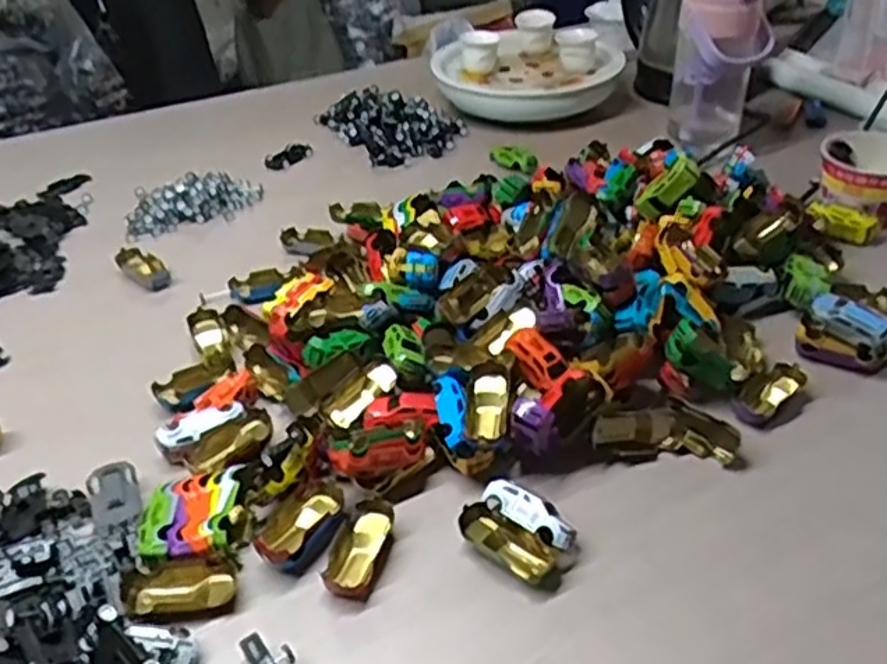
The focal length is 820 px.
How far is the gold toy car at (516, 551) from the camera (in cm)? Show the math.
Endpoints: (460, 512), (561, 580)
Actual size ~ 7.4 cm
Apparent size = sqrt((561 - 460)**2 + (580 - 512)**2) = 122 px
Depth = focal length * actual size / apparent size = 820 * 7.4 / 122 = 49.7 cm
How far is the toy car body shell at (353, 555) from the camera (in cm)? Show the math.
Endpoints: (380, 498), (340, 597)
Actual size ~ 6.6 cm
Apparent size = sqrt((380 - 340)**2 + (597 - 498)**2) = 107 px
Depth = focal length * actual size / apparent size = 820 * 6.6 / 107 = 50.6 cm
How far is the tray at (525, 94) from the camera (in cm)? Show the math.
Endpoints: (430, 69), (624, 69)
Actual size ~ 24.9 cm
Apparent size = 624 - 430 = 194 px
Depth = focal length * actual size / apparent size = 820 * 24.9 / 194 = 105.2 cm
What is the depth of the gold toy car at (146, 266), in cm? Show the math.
Endpoints: (118, 251), (169, 285)
Actual size ~ 5.9 cm
Apparent size = sqrt((169 - 118)**2 + (285 - 251)**2) = 61 px
Depth = focal length * actual size / apparent size = 820 * 5.9 / 61 = 79.3 cm
